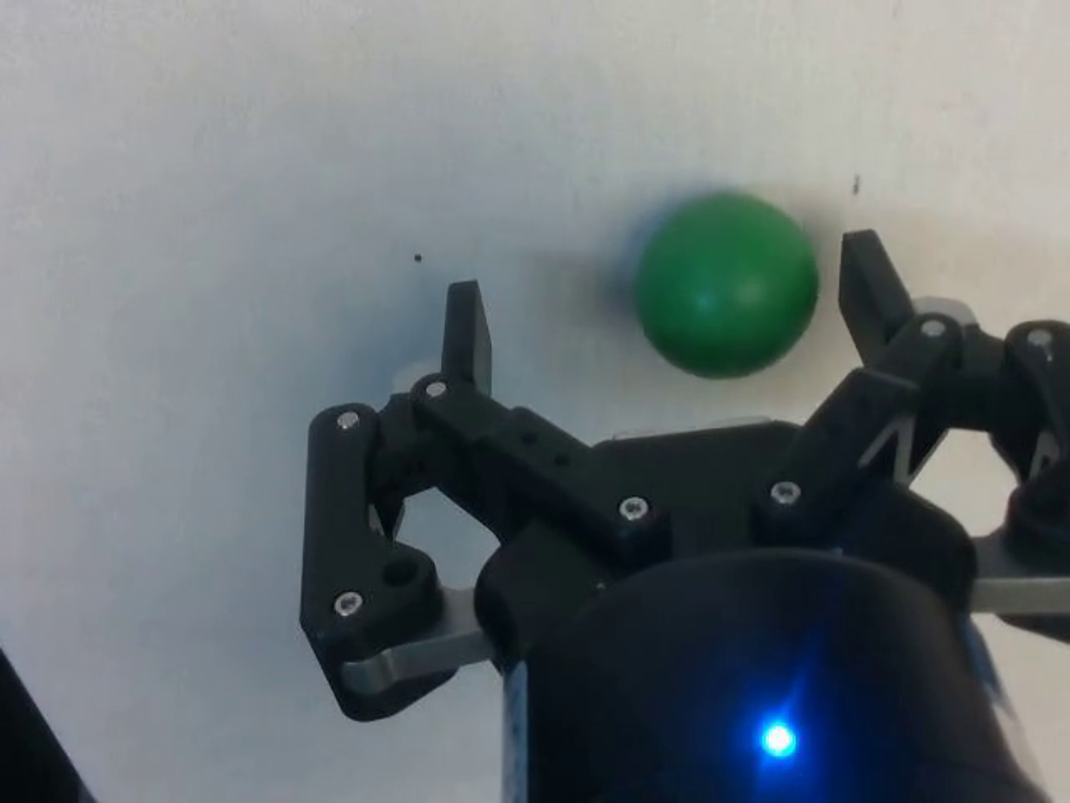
Prompt: Can you tell whether the small green ball at x=724, y=283 is broader than 9 centimeters?
Response: no

Prompt: Where along the depth axis is the small green ball at x=724, y=283, counting from the camera? No need to be exact.
Response: 23 centimeters

